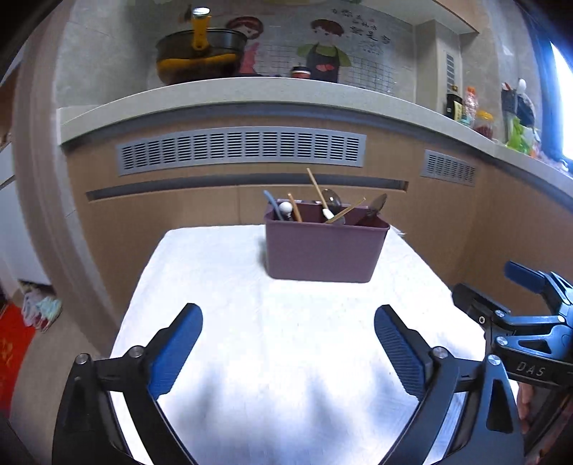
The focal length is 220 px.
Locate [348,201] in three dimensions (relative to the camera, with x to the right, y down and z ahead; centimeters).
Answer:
(15.1, -9.9, 52.4)

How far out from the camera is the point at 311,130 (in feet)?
1.395

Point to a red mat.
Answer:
(14,343)

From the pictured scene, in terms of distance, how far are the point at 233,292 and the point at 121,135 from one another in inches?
17.26

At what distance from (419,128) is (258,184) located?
442mm

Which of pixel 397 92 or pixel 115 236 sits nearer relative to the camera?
pixel 115 236

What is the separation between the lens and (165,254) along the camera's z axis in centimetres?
37.9

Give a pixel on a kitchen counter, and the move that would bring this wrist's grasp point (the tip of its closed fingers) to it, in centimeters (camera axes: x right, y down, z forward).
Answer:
[250, 96], offset (-7.1, -31.5, 22.3)

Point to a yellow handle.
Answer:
(200,33)

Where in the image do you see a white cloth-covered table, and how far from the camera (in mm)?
[222, 286], 326 mm

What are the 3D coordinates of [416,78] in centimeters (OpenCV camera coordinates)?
(70.2, -88.6, 79.0)

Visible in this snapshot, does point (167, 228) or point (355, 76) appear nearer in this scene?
point (167, 228)

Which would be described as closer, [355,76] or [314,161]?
[314,161]

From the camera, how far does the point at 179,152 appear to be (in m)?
0.406

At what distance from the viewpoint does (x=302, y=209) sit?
365 millimetres

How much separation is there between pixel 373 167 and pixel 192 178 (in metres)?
0.426

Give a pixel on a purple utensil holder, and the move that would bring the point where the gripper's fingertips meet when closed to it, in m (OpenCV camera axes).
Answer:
(324, 250), offset (0.054, -0.022, 0.187)

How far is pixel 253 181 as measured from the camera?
1.570ft

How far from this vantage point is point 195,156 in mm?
418

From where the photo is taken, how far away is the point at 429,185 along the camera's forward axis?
52.7 centimetres

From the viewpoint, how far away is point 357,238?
305 millimetres

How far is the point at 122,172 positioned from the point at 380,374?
62.3 cm
